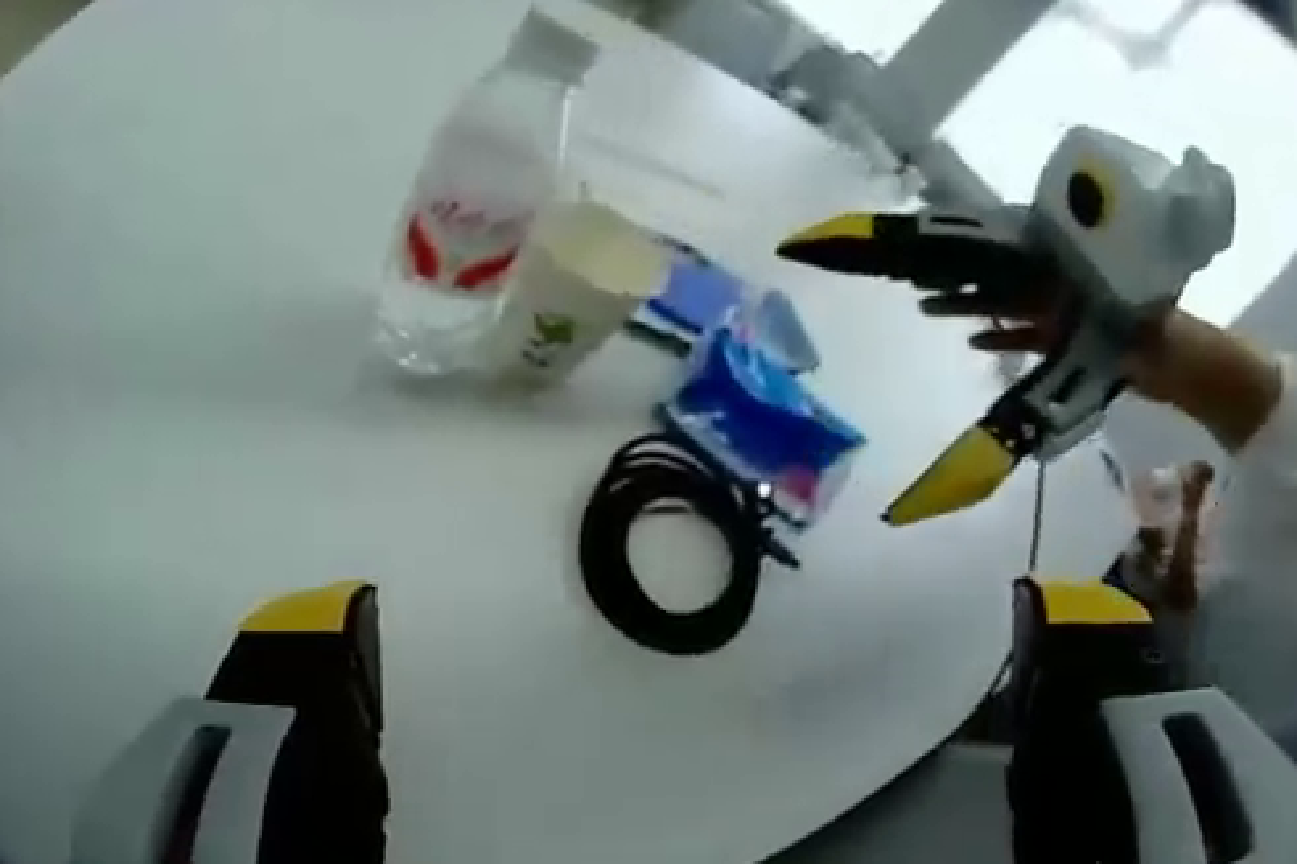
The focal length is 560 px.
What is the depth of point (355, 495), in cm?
20.0
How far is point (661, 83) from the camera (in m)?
0.791
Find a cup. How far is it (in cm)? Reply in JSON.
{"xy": [566, 321], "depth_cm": 26.3}
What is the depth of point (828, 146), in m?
1.209
